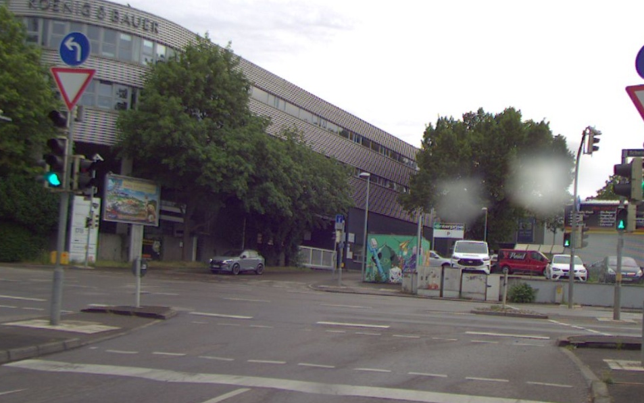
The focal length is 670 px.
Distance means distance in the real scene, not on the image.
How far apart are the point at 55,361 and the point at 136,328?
2.92m

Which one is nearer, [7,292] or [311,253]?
[7,292]

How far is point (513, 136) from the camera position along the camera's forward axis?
69350 mm

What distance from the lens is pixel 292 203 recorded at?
57.6 m

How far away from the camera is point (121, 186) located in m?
43.7

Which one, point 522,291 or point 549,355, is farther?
point 522,291

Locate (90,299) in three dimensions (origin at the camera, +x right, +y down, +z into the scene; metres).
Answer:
(-5.55, 2.25, 15.97)

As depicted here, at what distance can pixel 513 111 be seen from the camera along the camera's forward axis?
73250 millimetres

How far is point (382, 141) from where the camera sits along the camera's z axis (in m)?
80.4

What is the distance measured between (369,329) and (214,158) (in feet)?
104

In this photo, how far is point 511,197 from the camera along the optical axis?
70182 mm

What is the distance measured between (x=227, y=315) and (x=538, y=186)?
6129 centimetres

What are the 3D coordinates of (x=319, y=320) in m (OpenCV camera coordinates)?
(-0.04, 2.25, 12.93)

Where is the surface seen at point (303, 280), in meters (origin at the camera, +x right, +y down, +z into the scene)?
(-0.98, 4.04, 34.90)

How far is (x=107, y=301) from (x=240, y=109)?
3723 cm

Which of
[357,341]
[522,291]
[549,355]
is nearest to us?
[549,355]

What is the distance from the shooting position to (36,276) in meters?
23.0

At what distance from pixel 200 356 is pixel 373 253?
30320 millimetres

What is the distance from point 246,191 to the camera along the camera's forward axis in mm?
45216

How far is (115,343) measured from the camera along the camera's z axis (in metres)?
9.27

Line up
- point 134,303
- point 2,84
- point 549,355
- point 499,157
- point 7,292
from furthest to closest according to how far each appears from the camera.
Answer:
point 499,157
point 2,84
point 7,292
point 134,303
point 549,355

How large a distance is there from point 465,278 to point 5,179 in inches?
1046

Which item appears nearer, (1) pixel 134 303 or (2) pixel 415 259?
(1) pixel 134 303
